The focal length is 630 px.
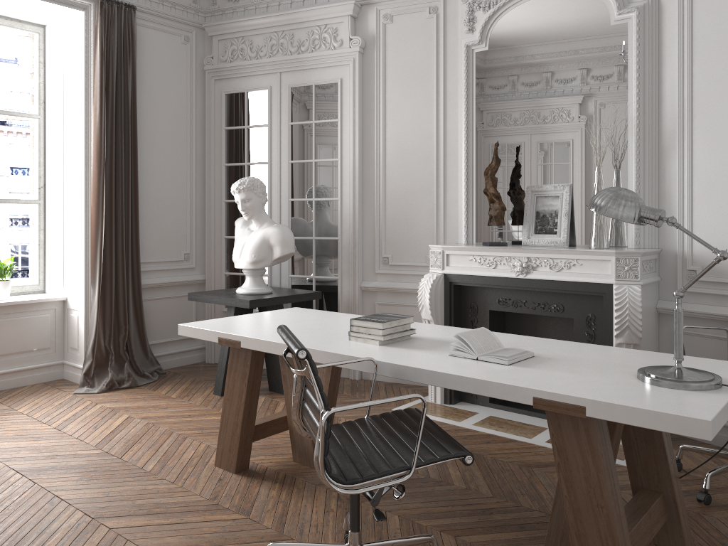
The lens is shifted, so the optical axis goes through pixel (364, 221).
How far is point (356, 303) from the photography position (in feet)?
17.1

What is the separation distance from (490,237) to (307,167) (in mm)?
1708

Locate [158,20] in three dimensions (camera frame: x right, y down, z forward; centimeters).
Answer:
(-181, -178, 556)

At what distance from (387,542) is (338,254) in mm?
3167

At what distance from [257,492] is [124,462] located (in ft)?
2.87

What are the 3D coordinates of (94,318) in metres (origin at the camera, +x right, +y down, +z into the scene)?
(-2.14, 0.76, 4.98)

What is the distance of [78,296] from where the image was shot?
16.8ft

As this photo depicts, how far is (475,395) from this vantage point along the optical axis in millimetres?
4497

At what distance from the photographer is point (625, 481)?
3.17 metres

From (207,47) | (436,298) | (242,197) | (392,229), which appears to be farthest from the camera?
(207,47)

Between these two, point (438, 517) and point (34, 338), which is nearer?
point (438, 517)

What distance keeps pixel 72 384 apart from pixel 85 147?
1914 millimetres

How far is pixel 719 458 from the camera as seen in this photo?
11.4 feet

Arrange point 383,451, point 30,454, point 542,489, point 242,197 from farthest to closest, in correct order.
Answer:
point 242,197 → point 30,454 → point 542,489 → point 383,451

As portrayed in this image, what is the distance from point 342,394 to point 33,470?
2144 mm

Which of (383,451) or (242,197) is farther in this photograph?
(242,197)

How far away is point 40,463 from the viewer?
3417mm

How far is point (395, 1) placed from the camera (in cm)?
516

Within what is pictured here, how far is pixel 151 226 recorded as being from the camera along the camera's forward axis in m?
5.52

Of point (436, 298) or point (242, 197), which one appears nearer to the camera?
point (436, 298)

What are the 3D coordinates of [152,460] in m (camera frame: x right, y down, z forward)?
(-1.16, 1.31, 3.46)

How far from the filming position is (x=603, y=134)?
13.7 ft

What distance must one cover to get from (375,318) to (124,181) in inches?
123
